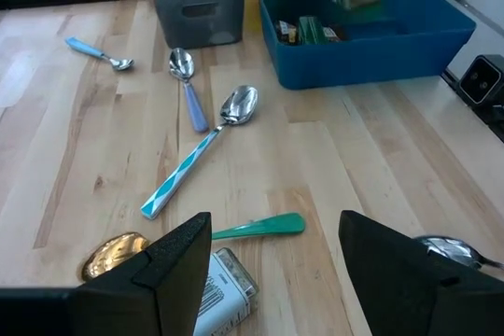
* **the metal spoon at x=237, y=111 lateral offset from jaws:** left: 0.025 m
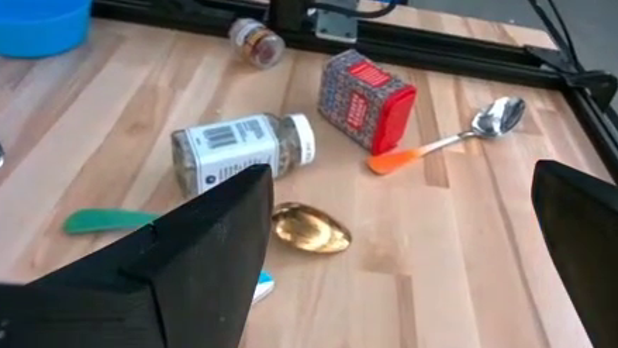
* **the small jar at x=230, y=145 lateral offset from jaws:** left: 0.119 m
